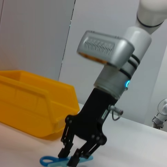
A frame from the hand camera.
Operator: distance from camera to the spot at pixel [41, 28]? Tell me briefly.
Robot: The camera is 71.2 cm from the spot at pixel [41, 28].
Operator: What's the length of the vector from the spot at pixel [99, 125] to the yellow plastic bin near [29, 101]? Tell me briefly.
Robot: approx 19.2 cm
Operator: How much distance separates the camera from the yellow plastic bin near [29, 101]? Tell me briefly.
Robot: Around 49.3 cm.
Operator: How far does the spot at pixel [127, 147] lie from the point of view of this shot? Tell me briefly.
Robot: Close to 56.8 cm.
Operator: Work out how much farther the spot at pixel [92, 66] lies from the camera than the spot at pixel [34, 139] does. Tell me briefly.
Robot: Around 39.6 cm deeper.
